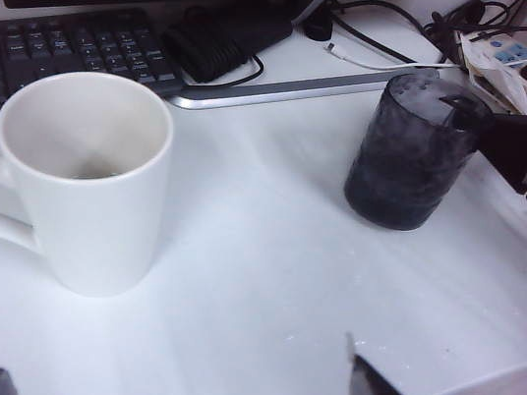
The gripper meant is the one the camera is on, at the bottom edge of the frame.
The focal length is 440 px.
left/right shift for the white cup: Left 51 mm
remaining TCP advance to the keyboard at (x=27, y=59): 341 mm
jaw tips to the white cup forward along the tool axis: 114 mm
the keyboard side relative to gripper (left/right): Left
